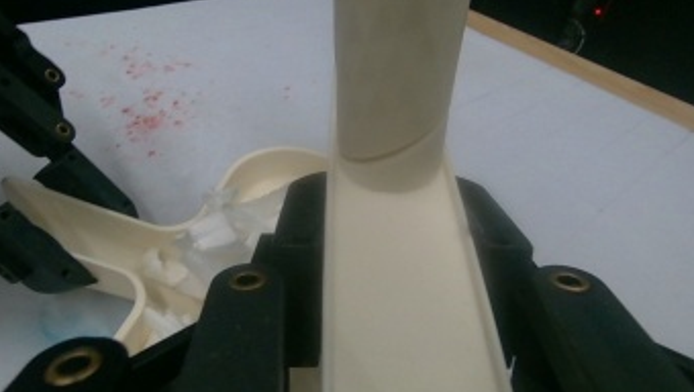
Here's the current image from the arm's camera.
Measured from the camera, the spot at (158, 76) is 12.5 inches away.
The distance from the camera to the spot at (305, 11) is 17.2 inches.
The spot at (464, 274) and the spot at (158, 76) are 11.9 inches apart.
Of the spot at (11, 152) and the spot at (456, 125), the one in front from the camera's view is the spot at (11, 152).
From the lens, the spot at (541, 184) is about 10.4 inches away.
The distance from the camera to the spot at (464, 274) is 3.1 inches.
